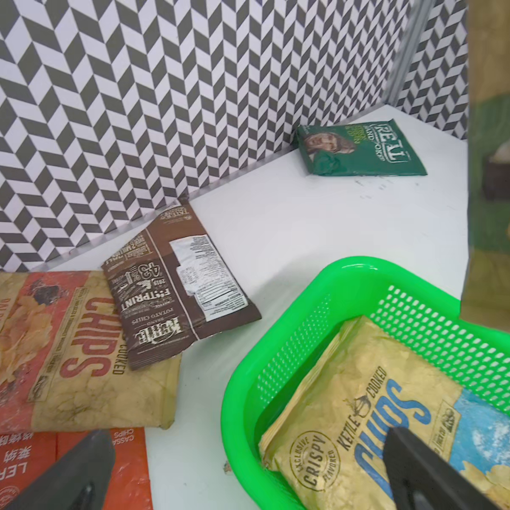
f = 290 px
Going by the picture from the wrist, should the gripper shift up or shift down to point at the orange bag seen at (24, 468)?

down

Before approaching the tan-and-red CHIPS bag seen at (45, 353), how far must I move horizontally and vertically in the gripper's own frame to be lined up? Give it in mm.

left by 215, then down by 140

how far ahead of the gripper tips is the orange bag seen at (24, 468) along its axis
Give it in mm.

103

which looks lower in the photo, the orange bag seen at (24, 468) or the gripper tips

the orange bag seen at (24, 468)

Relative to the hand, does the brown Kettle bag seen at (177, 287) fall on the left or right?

left

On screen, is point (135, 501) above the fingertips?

no

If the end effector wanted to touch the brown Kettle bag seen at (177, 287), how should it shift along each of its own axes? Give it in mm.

left by 72, then down by 104, then forward by 268

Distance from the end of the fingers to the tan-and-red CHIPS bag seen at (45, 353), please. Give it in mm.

318

